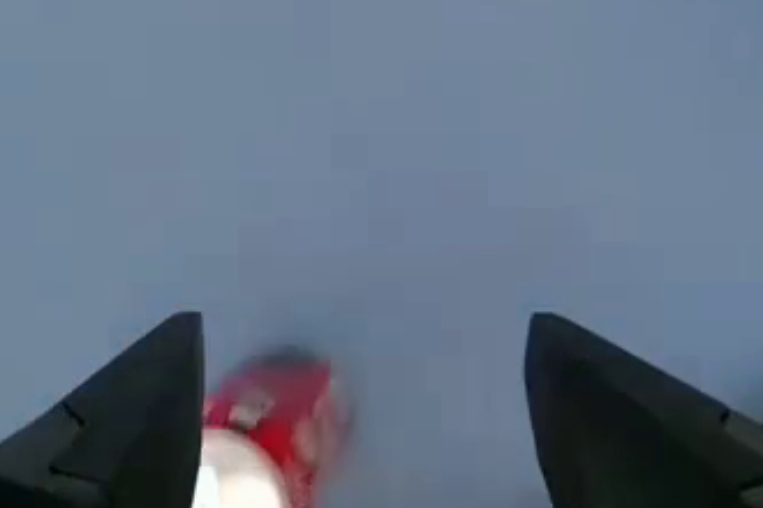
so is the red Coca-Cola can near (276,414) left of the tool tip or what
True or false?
True.
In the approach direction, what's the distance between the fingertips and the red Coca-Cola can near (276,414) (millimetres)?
~129 millimetres.
